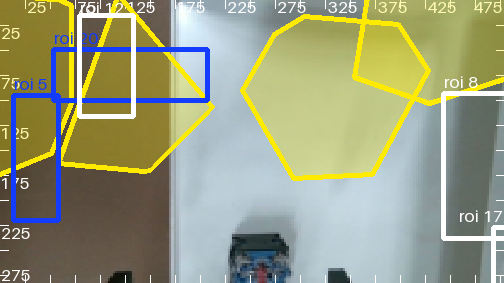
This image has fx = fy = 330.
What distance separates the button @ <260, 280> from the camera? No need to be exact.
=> Approx. 8 inches.
